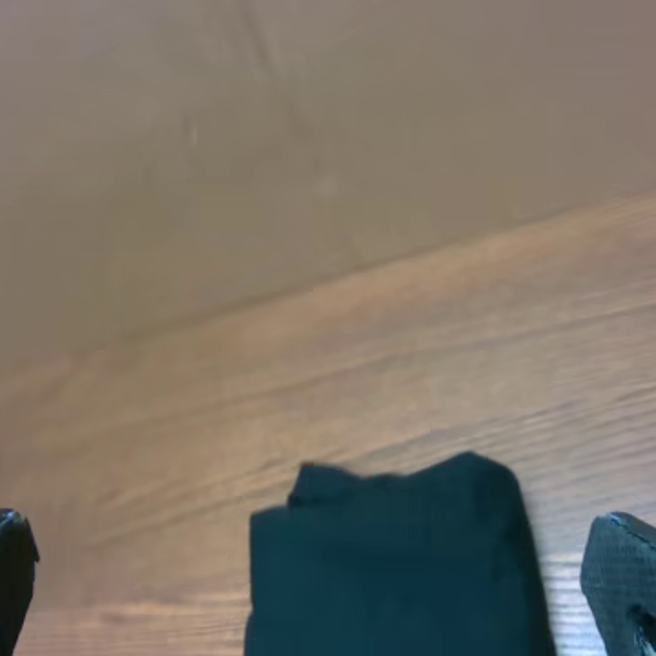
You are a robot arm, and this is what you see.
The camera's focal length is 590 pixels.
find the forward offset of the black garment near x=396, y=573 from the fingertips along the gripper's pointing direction approximately 8 inches
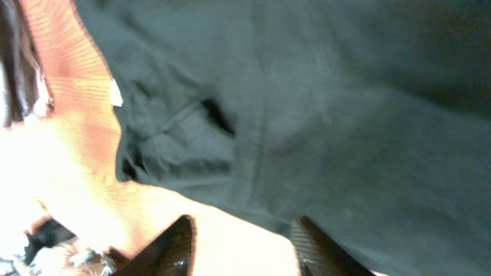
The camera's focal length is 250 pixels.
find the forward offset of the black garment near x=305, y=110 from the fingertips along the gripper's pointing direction approximately 4 inches
